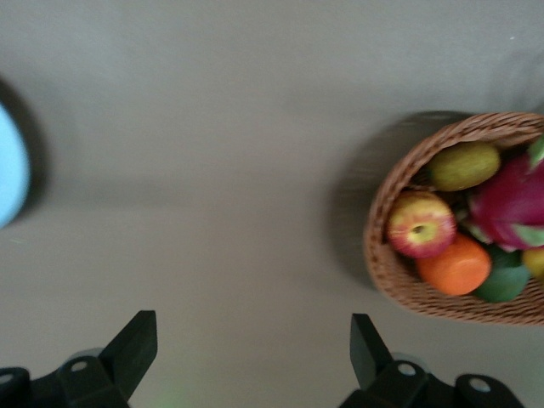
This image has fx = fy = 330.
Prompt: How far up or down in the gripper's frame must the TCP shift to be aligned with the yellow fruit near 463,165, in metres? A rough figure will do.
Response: 0.09 metres up.

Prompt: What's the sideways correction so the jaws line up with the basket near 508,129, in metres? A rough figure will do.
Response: 0.24 metres right.

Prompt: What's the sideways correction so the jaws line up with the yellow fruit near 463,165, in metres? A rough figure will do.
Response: 0.19 metres right.

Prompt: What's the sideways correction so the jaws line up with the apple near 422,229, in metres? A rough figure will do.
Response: 0.16 metres right.

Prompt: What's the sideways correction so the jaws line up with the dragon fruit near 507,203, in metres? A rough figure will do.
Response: 0.24 metres right.

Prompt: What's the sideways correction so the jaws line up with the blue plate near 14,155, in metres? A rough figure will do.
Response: 0.26 metres left.

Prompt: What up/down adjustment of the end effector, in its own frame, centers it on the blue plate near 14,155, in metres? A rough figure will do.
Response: 0.10 metres up.

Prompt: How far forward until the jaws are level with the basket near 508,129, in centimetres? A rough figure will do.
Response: Roughly 16 centimetres.

